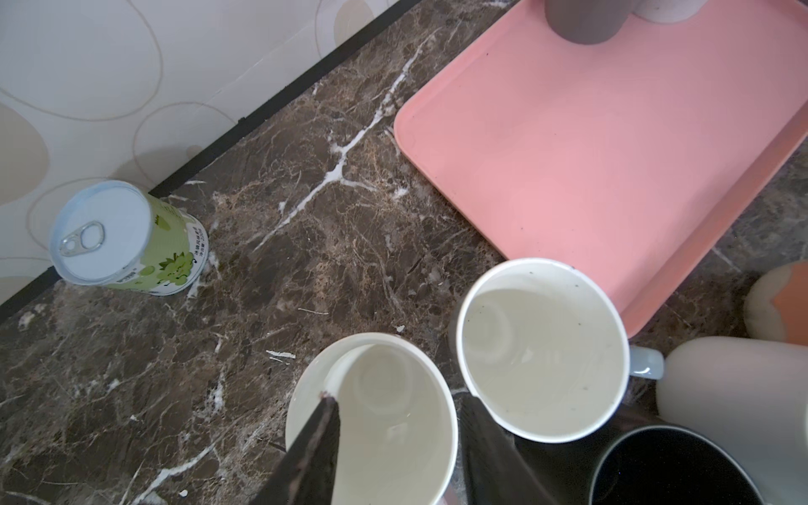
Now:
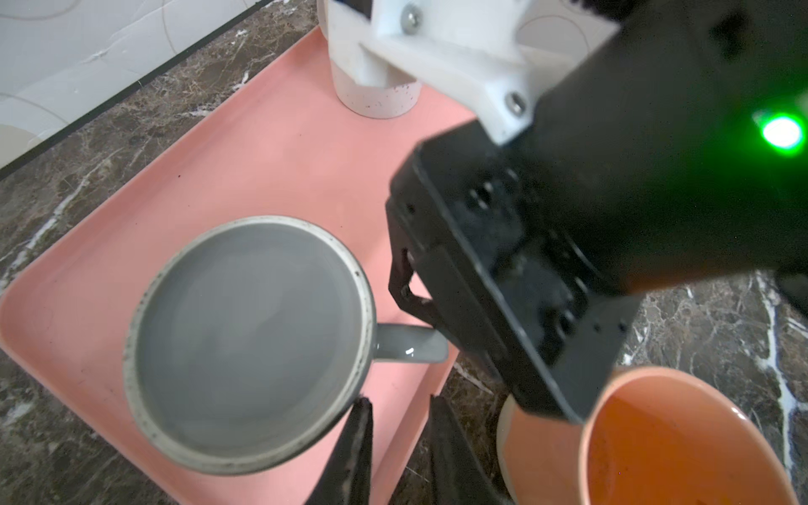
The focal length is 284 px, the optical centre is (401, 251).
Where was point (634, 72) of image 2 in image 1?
out of view
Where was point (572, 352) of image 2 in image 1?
out of view
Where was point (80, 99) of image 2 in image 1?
out of view
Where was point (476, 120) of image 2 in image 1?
out of view
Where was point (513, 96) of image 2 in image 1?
out of view
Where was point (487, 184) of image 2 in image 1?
out of view
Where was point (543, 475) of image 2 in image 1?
out of view
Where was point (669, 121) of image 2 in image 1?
out of view
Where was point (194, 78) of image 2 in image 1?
out of view
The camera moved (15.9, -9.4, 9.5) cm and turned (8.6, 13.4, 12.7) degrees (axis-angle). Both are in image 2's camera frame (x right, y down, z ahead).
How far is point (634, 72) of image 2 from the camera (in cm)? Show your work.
Match in image 1: out of view, so can't triangulate
Estimated depth ≈ 5.0 cm
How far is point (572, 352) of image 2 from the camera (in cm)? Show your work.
Match in image 1: out of view, so can't triangulate
Estimated depth ≈ 6.3 cm
